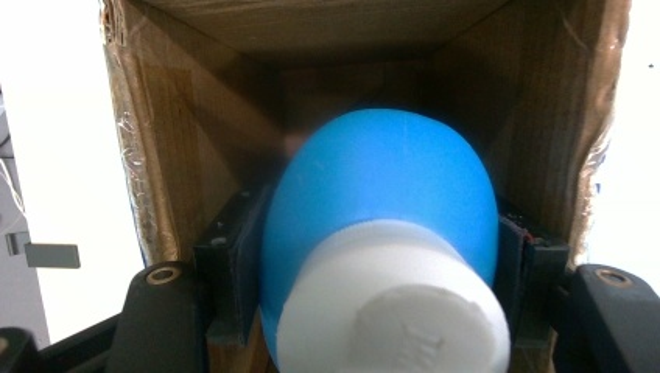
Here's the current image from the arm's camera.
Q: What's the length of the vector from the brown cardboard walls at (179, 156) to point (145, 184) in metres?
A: About 0.014 metres
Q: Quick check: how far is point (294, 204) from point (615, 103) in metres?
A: About 0.068 metres
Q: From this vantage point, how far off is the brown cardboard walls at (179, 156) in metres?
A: About 0.087 metres
